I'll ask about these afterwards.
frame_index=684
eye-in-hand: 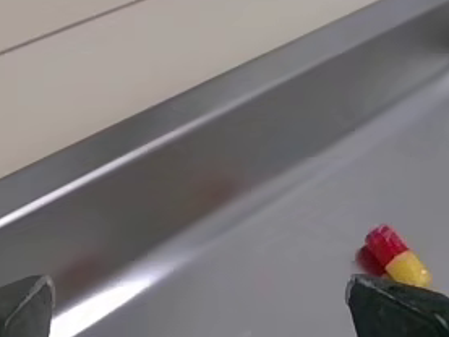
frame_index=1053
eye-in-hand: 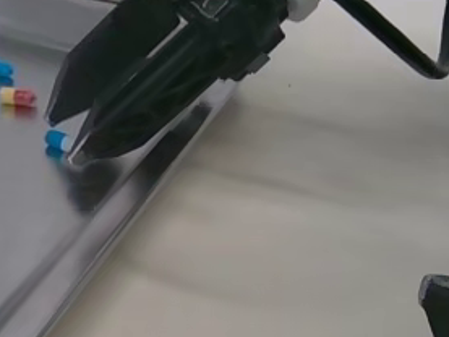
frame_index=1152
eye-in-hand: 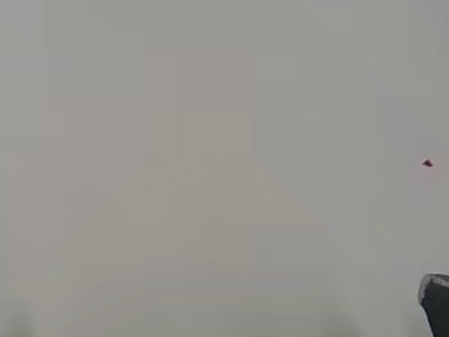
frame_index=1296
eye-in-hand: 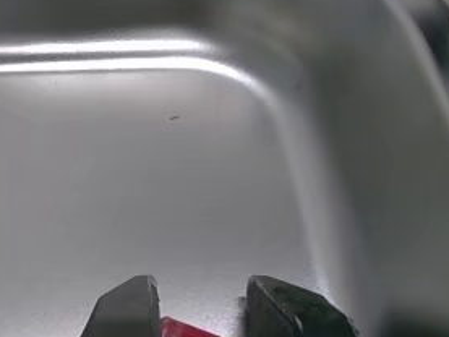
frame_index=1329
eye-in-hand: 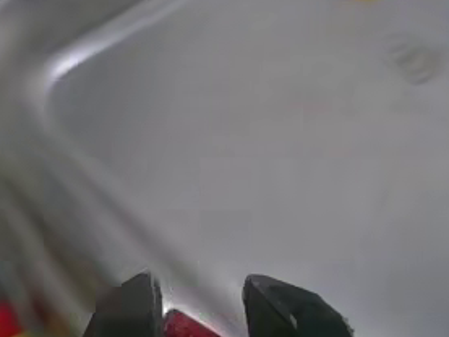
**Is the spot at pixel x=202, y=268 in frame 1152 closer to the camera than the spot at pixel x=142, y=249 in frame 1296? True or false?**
false

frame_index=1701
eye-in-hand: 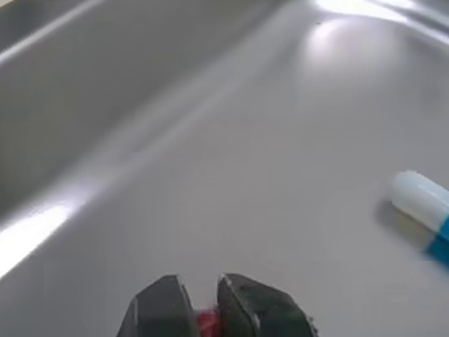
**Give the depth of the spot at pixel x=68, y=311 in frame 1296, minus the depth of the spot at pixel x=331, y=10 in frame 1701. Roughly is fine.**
-6 centimeters

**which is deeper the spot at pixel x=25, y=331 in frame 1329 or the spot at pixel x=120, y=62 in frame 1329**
the spot at pixel x=120, y=62 in frame 1329

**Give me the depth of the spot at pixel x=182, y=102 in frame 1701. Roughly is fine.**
13 centimeters

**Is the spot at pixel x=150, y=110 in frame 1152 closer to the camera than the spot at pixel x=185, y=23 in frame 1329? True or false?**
true

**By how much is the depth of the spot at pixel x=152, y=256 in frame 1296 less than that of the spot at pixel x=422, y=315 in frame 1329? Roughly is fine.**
7 centimeters

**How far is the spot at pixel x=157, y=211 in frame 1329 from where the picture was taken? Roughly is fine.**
17 centimeters

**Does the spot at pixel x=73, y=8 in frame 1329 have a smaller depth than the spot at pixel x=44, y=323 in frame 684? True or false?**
false

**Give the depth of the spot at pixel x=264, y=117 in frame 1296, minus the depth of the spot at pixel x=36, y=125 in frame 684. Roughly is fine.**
-4 centimeters

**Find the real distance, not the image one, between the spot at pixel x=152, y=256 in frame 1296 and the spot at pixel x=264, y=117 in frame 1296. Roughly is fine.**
4 centimeters

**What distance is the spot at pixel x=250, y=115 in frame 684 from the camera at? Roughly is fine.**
16 centimeters

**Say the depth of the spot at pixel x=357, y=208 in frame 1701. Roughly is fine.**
12 centimeters

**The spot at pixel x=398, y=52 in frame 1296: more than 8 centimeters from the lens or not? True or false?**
true

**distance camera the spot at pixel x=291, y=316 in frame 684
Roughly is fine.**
14 centimeters

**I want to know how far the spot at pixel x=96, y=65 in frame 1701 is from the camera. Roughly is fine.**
11 centimeters

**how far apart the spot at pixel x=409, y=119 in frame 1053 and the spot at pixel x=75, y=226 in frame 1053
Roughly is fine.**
19 centimeters

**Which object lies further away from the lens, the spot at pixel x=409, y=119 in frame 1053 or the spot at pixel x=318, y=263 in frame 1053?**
the spot at pixel x=409, y=119 in frame 1053

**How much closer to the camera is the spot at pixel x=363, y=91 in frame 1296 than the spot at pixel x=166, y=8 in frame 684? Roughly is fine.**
10 centimeters

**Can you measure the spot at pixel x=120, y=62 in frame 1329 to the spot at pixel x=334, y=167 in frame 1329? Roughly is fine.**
7 centimeters

